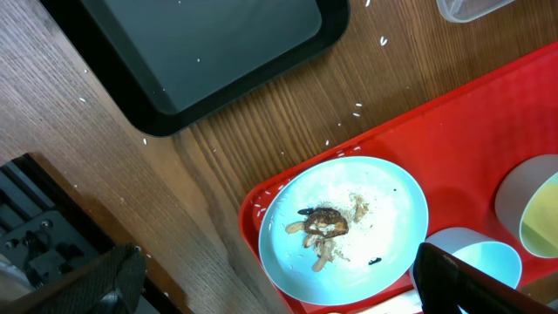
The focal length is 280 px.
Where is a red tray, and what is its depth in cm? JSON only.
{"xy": [462, 139], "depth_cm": 30.2}
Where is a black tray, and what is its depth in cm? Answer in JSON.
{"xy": [144, 104], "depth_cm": 24.2}
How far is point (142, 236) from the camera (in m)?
0.29
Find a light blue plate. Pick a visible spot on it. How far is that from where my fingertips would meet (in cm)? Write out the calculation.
Where the fingertips would meet: pixel (277, 258), depth ≈ 9.5 cm
Light blue plate: pixel (340, 286), depth ≈ 33.5 cm
Ahead = object depth - fingertip depth = 33.5 - 9.5 = 24.0 cm
Right of the fingertips ≈ 7.3 cm
Down from the fingertips ≈ 11.9 cm
Straight-line distance = √(ahead² + right² + down²) = √(24.0² + 7.3² + 11.9²) = 27.8 cm
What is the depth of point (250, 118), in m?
0.27
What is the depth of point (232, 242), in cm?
31.0
